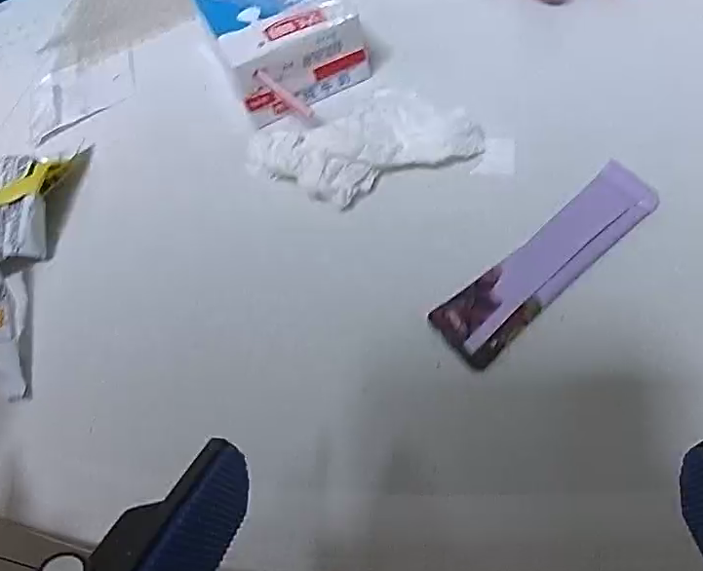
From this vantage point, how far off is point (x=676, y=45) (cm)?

The camera is 26.4 centimetres from point (x=676, y=45).

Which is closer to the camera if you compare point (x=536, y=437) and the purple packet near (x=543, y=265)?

Point (x=536, y=437) is closer to the camera.

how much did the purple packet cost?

i can't tell its price from the photo.

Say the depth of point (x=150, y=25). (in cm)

Its depth is about 37.5 centimetres.

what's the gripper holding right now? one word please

nothing

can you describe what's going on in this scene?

a gripper with dark blue ridged fingers is over a white surface with a few bits of packaging on it. there's a blue, white and red carton with a pink straw near the top, a crumpled white tissue beside it, and a long purple packet to the right. some grey and yellow packets sit at the left edge.

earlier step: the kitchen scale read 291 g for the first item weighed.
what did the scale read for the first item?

it read 291 g

